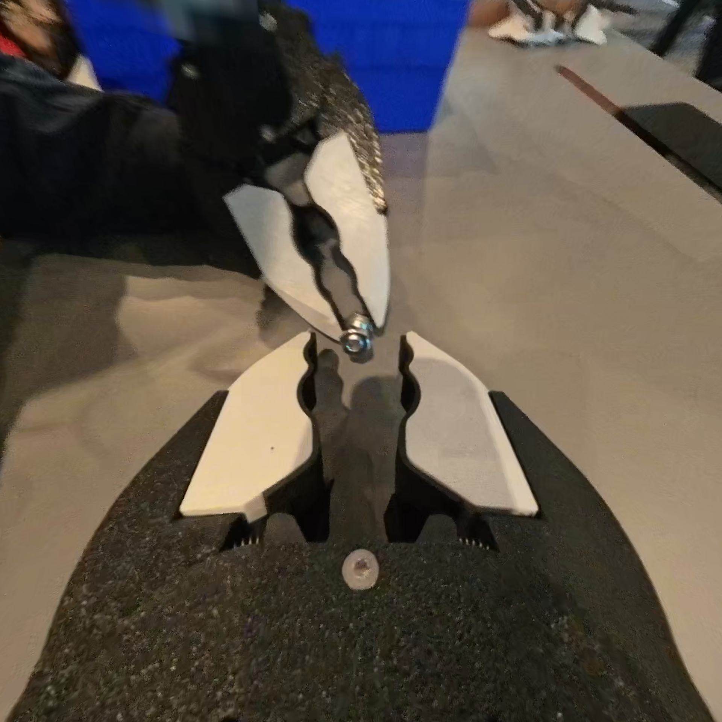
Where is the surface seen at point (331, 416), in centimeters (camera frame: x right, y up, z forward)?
(-1.6, -3.0, 16.4)

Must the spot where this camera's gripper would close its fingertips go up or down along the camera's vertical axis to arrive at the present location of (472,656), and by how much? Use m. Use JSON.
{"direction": "down", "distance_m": 0.050}

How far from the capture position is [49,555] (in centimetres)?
13.0

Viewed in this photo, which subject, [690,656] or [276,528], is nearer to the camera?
[276,528]

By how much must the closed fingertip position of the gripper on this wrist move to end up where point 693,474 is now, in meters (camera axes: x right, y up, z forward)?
(0.171, -0.069, 0.013)

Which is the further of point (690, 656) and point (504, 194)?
point (504, 194)

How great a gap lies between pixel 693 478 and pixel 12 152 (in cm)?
42.9

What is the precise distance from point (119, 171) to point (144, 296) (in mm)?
79

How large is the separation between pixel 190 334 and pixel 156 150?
116 mm

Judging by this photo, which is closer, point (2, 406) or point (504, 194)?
point (2, 406)

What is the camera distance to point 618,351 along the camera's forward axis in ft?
0.625

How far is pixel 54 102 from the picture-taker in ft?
0.621

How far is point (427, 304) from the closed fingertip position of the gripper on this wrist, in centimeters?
8.1

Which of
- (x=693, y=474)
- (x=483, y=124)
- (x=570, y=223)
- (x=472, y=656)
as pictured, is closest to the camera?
(x=472, y=656)

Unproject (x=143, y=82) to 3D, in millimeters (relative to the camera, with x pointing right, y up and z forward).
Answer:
(-168, 215, 234)

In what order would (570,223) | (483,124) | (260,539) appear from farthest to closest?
1. (483,124)
2. (570,223)
3. (260,539)

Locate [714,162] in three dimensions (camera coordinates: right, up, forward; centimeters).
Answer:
(34.9, 19.6, 29.9)

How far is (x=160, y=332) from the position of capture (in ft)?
0.610

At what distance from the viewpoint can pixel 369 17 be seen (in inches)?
8.52

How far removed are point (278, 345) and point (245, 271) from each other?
0.219 feet

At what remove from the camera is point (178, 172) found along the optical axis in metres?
0.193

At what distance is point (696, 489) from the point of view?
153 millimetres

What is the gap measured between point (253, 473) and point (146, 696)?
0.035m

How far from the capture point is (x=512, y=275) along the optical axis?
219 mm

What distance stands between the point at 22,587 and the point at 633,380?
0.318 metres

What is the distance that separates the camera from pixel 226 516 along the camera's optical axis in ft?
0.197

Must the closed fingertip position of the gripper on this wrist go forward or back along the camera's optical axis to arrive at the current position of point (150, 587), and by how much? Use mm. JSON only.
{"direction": "back", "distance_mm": 93}
